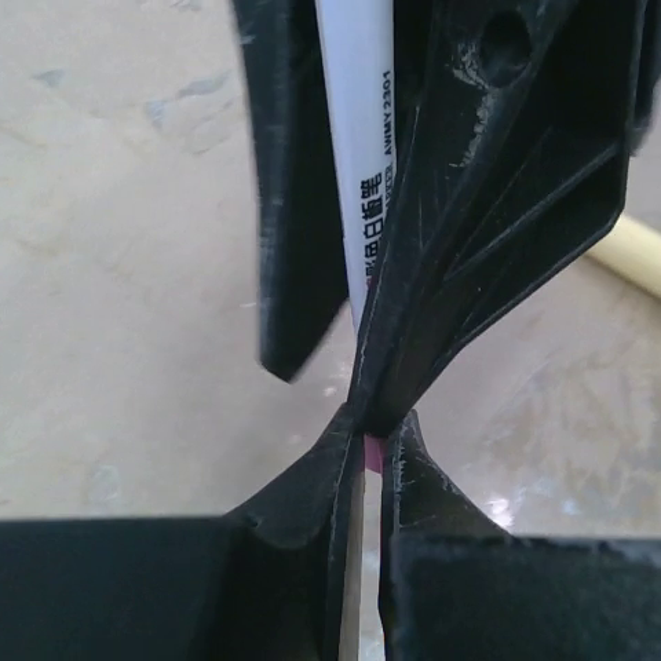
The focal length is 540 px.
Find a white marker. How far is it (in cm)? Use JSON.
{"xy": [354, 26], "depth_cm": 7.7}
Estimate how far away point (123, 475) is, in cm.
24.0
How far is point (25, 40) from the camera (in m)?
0.36
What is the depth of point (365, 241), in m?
0.10
